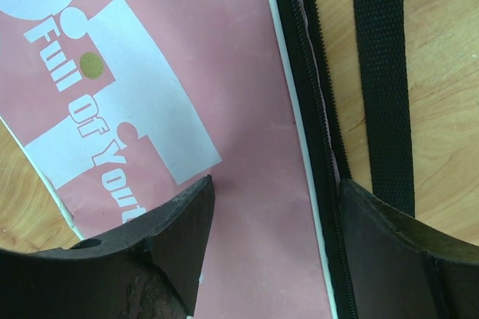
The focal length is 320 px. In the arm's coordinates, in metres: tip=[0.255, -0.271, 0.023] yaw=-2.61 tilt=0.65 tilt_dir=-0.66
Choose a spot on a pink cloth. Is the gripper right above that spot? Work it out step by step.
Pink cloth: pixel (250, 152)
Where the gripper would land: (278, 183)
Offset right in the picture ≈ -0.013 m
Offset up in the picture ≈ 0.015 m
Picture right, in the arm's axes = (cos(yaw), sin(yaw)) = (cos(-2.61), sin(-2.61)) = (-0.862, -0.507)
Picture up, in the arm's axes = (-sin(yaw), cos(yaw)) = (0.507, -0.862)
Move = offset right · picture right + offset up · picture up = -0.013 · (-0.862, -0.507) + 0.015 · (0.507, -0.862) = (0.019, -0.006) m
New position = tip + move = (0.255, -0.271) + (0.019, -0.006) = (0.274, -0.277) m
Distance to move = √(0.019² + (-0.006)²) = 0.01992 m
Lined up (within 0.02 m)? 0.01992 < 0.02, so yes
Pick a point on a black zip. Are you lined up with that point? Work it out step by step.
Black zip: pixel (315, 138)
Where the gripper would land: (278, 183)
Offset right in the picture ≈ 0.017 m
Offset up in the picture ≈ 0.025 m
Picture right, in the arm's axes = (cos(yaw), sin(yaw)) = (cos(-2.61), sin(-2.61)) = (-0.862, -0.507)
Picture up, in the arm's axes = (-sin(yaw), cos(yaw)) = (0.507, -0.862)
Move = offset right · picture right + offset up · picture up = 0.017 · (-0.862, -0.507) + 0.025 · (0.507, -0.862) = (-0.002, -0.030) m
New position = tip + move = (0.255, -0.271) + (-0.002, -0.030) = (0.253, -0.301) m
Distance to move = √((-0.002)² + (-0.030)²) = 0.030 m
Lined up (within 0.02 m)? 0.030 ≥ 0.02, so no
